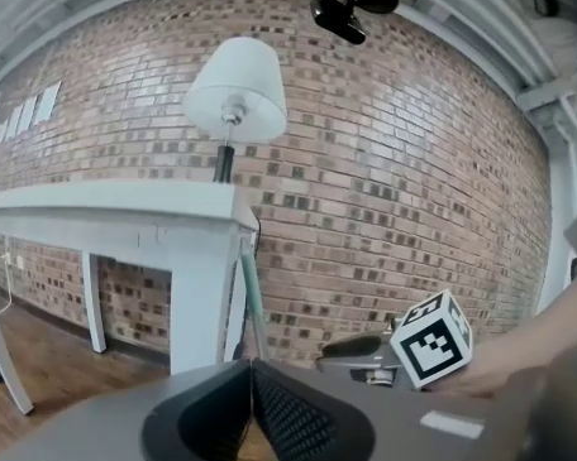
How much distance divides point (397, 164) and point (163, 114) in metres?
1.061

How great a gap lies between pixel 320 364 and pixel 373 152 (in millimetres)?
870

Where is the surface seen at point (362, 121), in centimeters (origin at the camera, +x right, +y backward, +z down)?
(33.9, -82.8, -48.9)

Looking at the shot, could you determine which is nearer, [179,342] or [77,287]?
[179,342]

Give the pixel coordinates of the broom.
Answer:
(252, 312)

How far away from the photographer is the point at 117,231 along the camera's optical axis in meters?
0.141

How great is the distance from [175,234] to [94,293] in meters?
0.933

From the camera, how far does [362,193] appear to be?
82.2 cm

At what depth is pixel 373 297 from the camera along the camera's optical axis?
82.8cm

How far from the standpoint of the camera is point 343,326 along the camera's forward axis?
0.803 metres

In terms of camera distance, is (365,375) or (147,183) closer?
(147,183)

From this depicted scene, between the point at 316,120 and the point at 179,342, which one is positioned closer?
the point at 179,342

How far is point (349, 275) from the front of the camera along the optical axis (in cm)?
80.9

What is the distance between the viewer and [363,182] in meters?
0.824

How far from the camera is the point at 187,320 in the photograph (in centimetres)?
14.7

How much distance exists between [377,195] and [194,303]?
862 millimetres

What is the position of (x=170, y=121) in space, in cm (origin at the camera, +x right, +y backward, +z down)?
(-48.6, -70.3, -50.3)

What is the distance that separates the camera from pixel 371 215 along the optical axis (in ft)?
2.717
